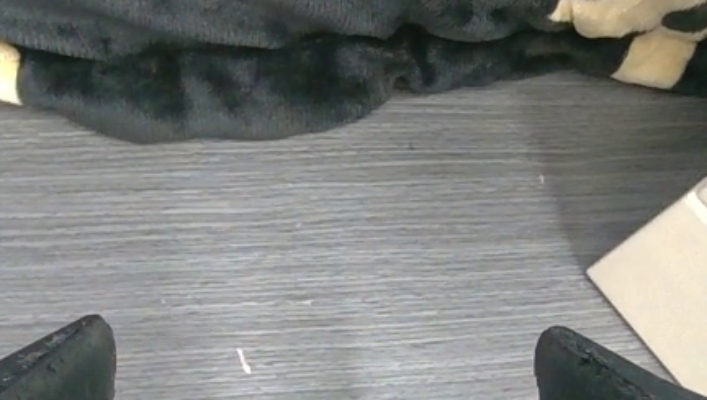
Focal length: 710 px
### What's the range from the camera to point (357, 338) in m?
Approximately 0.285 metres

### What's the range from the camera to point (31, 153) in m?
Approximately 0.297 metres

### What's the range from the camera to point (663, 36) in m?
Approximately 0.333 metres

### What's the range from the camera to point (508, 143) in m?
Approximately 0.339 metres

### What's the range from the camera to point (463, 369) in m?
Approximately 0.287 metres

